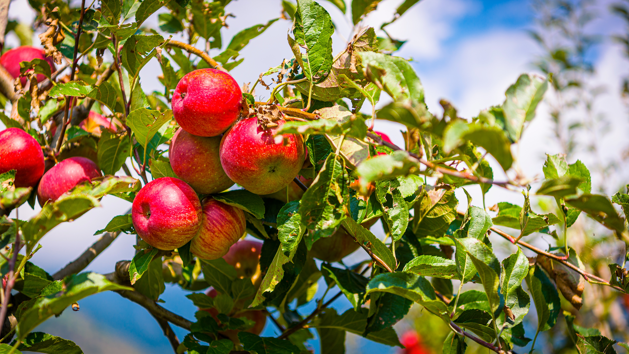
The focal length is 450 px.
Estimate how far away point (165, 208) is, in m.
0.42
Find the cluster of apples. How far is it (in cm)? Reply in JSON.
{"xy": [212, 167], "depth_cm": 46.3}
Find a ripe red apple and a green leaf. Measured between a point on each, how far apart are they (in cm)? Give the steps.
Ripe red apple: at (261, 156), depth ≈ 40.4 cm
Green leaf: at (65, 299), depth ≈ 31.3 cm
Offset in the image plane ≈ 16.4 cm
Depth offset = 40.4 - 31.3 = 9.1 cm
Total distance = √(offset in the image plane² + depth offset²) = √(16.4² + 9.1²) = 18.8 cm
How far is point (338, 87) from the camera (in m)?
0.42
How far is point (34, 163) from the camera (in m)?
0.52
